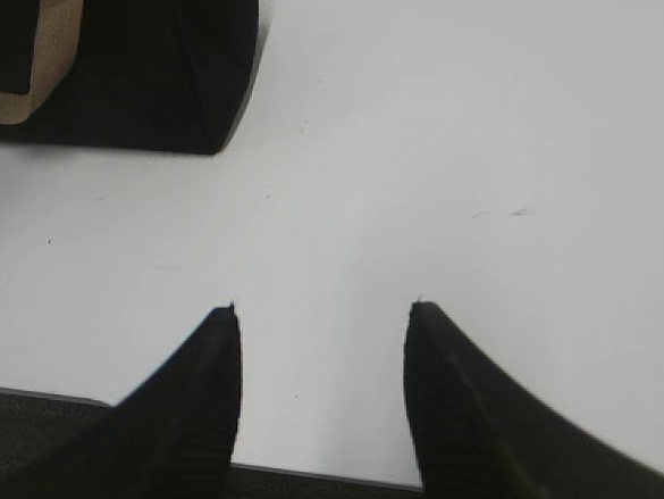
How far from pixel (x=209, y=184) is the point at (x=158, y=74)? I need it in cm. The actual distance between the point at (x=158, y=74) and pixel (x=209, y=184) is close to 8.1 cm.
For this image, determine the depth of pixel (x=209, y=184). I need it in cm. From where the picture was taken, pixel (x=209, y=184) is about 39.4 cm away.
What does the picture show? A mostly bare white surface with a few small marks, a black and brown object at the top left, and two dark gripper fingers at the bottom.
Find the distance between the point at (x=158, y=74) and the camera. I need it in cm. Measured from the camera, the point at (x=158, y=74) is 35.1 cm away.
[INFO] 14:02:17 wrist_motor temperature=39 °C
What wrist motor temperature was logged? The logged wrist motor temperature was 39 °C.
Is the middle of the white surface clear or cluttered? It is clear, apart from a few small marks.
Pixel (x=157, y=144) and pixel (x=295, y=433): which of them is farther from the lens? Checking pixel (x=157, y=144) against pixel (x=295, y=433), the farther from the camera turns out to be pixel (x=157, y=144).
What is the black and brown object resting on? It is resting on the white surface.
